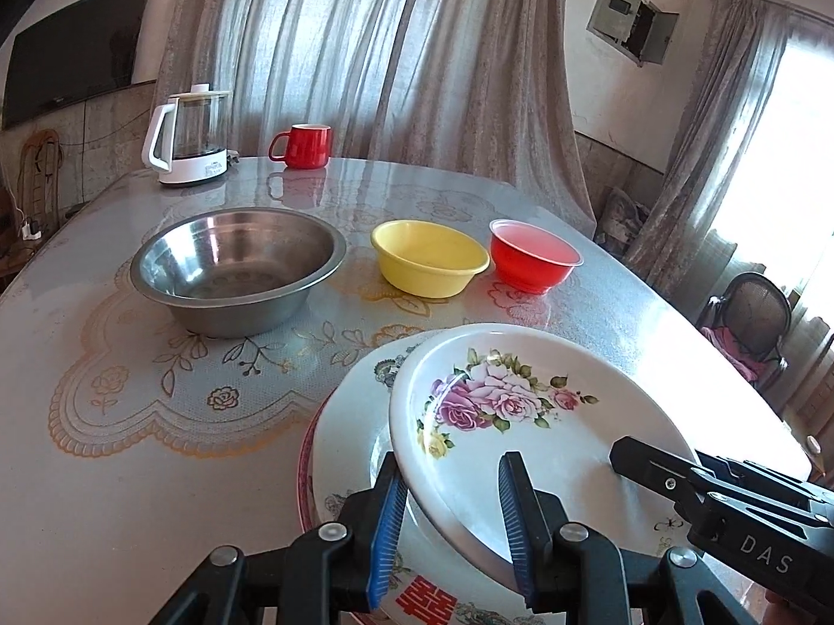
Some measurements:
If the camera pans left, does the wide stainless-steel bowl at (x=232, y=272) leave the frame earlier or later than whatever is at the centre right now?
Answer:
later
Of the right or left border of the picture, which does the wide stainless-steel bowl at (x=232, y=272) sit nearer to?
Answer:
left
